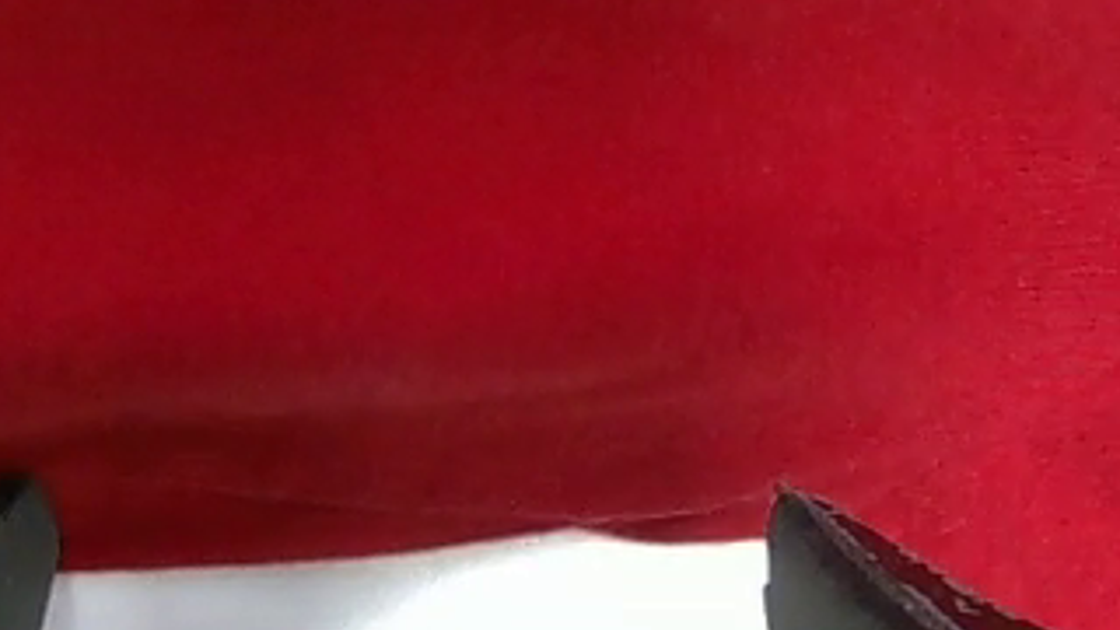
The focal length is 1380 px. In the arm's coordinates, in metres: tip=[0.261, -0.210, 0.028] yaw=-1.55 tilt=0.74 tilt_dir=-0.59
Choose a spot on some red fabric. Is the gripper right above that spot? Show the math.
Red fabric: at (309, 29)
Going straight down, the gripper lands at: (344, 473)
Offset right in the image ≈ -0.005 m
Offset up in the image ≈ 0.051 m
Image right, in the arm's axes = (cos(yaw), sin(yaw)) = (cos(-1.55), sin(-1.55)) = (0.021, -1.000)
Image up, in the arm's axes = (-sin(yaw), cos(yaw)) = (1.000, 0.021)
Move = offset right * image right + offset up * image up = -0.005 * (0.021, -1.000) + 0.051 * (1.000, 0.021) = (0.051, 0.006) m
New position = tip + move = (0.261, -0.210) + (0.051, 0.006) = (0.312, -0.204) m
Distance to move = sqrt(0.051^2 + 0.006^2) = 0.051 m
Lined up (within 0.02 m)? 0.051 >= 0.02, so no
